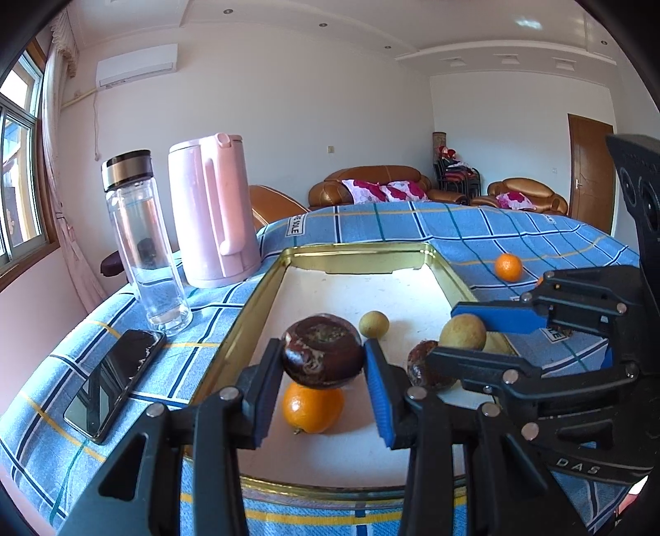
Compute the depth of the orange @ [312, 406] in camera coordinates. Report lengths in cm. 13.1 cm
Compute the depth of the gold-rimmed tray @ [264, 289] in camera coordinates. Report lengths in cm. 25.8 cm
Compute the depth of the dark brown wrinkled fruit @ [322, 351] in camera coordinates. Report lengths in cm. 10.4 cm
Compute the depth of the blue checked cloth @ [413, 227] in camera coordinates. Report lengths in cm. 44.0 cm
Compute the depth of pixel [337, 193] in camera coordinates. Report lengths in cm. 252.4 cm
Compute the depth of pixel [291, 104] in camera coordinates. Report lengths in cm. 224.3 cm
